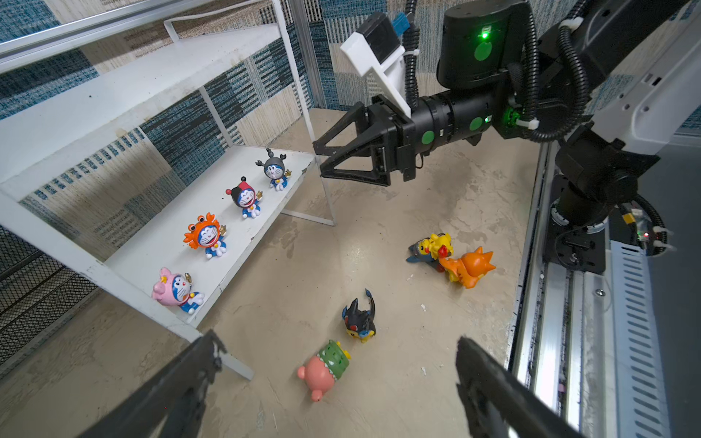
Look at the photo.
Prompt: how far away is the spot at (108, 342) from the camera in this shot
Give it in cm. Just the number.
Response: 44.6

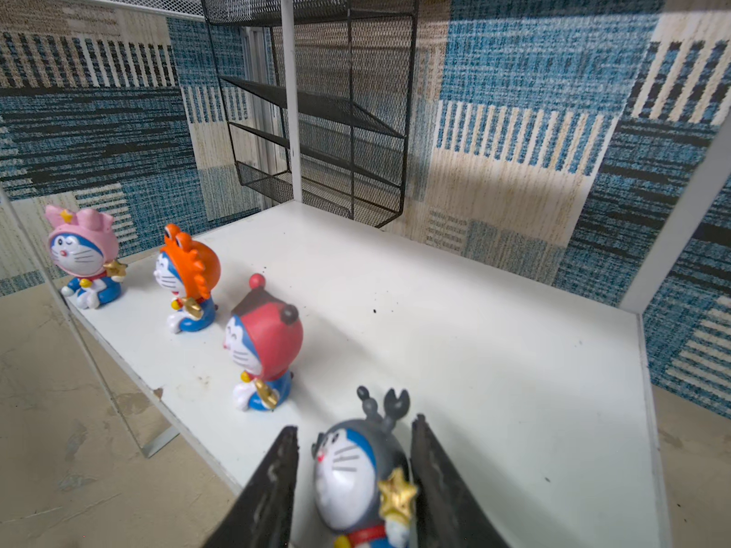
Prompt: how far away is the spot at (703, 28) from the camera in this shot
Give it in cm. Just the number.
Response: 27.6

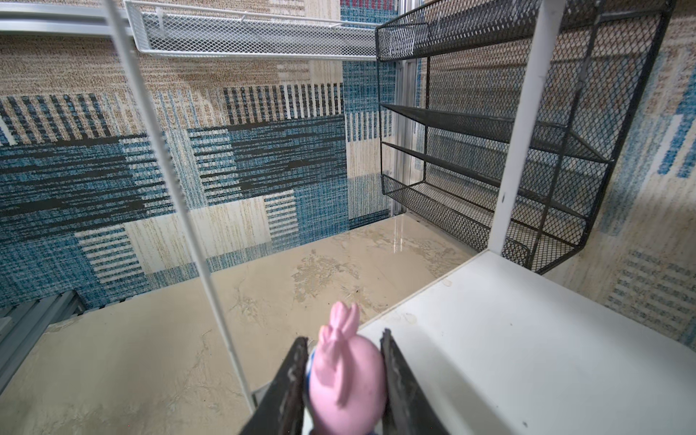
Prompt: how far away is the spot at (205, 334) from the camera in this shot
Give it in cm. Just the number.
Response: 35.5

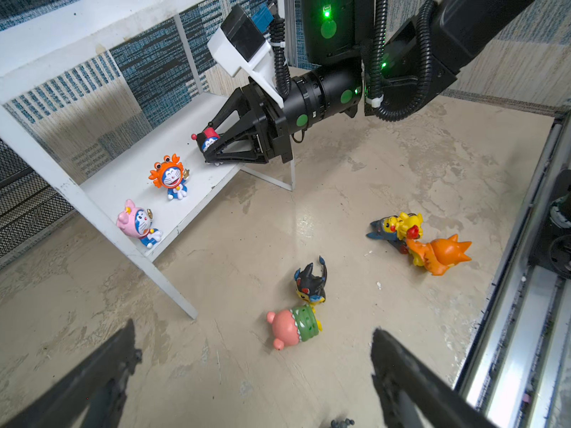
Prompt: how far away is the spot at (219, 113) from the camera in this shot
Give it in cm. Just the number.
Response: 29.1

